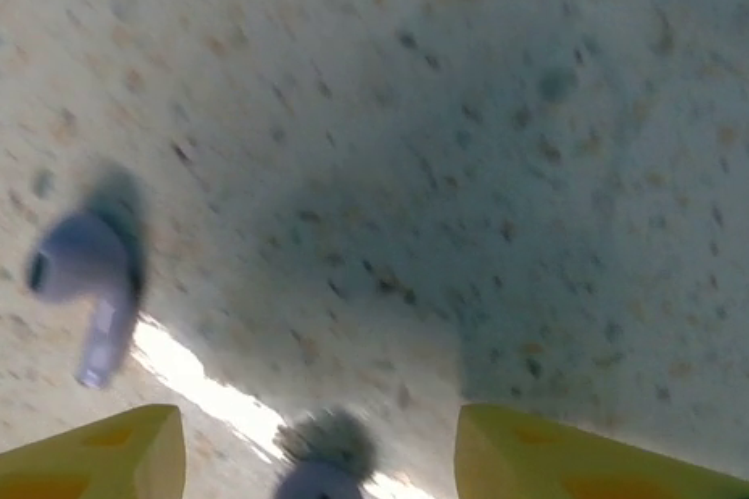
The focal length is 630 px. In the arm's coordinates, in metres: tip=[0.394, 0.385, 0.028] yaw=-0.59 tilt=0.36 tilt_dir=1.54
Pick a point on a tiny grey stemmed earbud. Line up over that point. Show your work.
Tiny grey stemmed earbud: pixel (83, 259)
Spot straight below the gripper: (333, 394)
Offset right in the picture ≈ -0.038 m
Offset up in the picture ≈ 0.025 m
Picture right, in the arm's axes = (cos(yaw), sin(yaw)) = (cos(-0.59), sin(-0.59)) = (0.831, -0.556)
Picture up, in the arm's axes = (-sin(yaw), cos(yaw)) = (0.556, 0.831)
Move = offset right · picture right + offset up · picture up = -0.038 · (0.831, -0.556) + 0.025 · (0.556, 0.831) = (-0.018, 0.042) m
Target = tip + move = (0.394, 0.385) + (-0.018, 0.042) = (0.376, 0.427) m
Length of the move = √((-0.018)² + 0.042²) = 0.046 m
Lined up already (within 0.02 m)? 0.046 ≥ 0.02, so no
